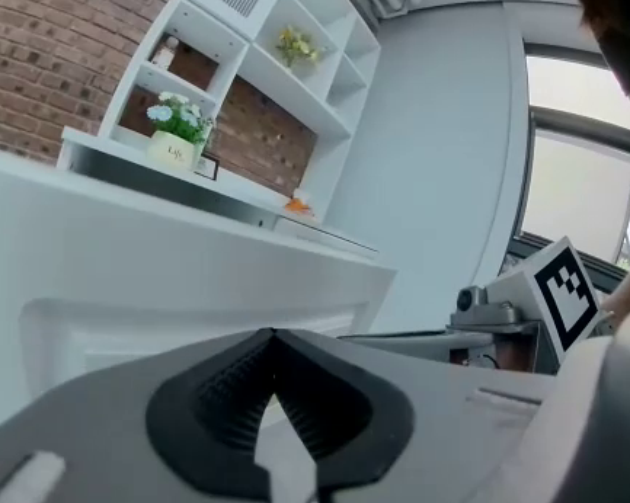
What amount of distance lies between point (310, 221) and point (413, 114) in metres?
1.275

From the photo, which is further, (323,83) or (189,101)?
(323,83)

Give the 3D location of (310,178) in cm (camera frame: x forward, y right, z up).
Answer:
(120.8, -1.8, 41.7)

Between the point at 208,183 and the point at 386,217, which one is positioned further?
the point at 386,217

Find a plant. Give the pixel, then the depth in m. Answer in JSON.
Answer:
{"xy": [179, 125], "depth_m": 0.406}

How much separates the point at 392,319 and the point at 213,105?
130.0cm

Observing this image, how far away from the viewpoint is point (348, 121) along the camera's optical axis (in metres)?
1.089

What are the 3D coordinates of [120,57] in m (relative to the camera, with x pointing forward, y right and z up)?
(0.419, -0.695, 0.714)

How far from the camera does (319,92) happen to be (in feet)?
2.776

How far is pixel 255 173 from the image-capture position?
1094 mm

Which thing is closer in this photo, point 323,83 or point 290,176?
point 323,83

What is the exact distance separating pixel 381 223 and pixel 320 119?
691 mm

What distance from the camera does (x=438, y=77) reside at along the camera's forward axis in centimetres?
114.7

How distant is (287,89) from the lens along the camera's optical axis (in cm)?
79.0

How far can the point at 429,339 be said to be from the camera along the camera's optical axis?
0.134 meters

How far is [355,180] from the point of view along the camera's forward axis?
1.442 metres

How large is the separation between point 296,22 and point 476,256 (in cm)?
138.2

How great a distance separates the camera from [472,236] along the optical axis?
1042mm
